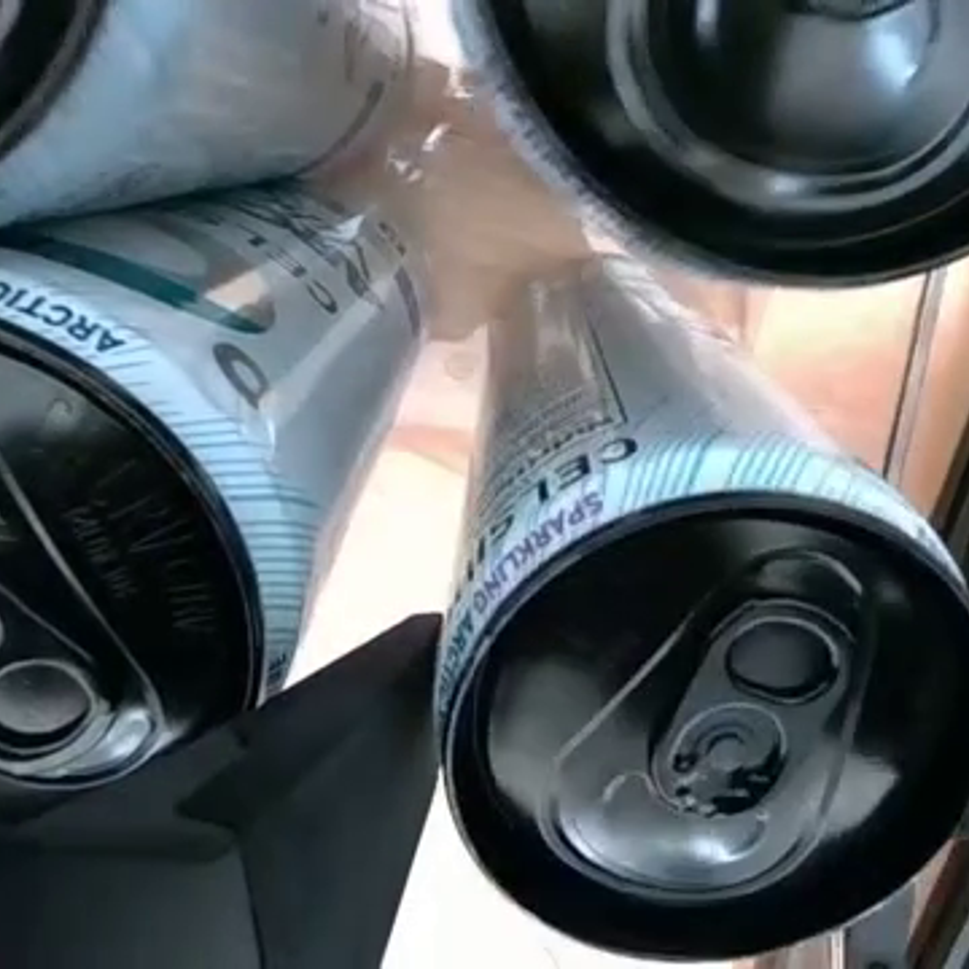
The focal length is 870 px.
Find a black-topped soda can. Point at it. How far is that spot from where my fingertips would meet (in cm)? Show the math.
Where the fingertips would meet: pixel (692, 637), depth ≈ 10.9 cm
Black-topped soda can: pixel (720, 682), depth ≈ 7.9 cm
Ahead = object depth - fingertip depth = 7.9 - 10.9 = -3.0 cm
Right of the fingertips ≈ 0.0 cm
Down from the fingertips ≈ -0.1 cm
Total distance = sqrt(ahead^2 + right^2 + down^2) = sqrt((-3.0)^2 + 0.0^2 + (-0.1)^2) = 3.0 cm
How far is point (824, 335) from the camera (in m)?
0.238
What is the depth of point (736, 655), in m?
0.078
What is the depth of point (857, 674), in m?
0.081
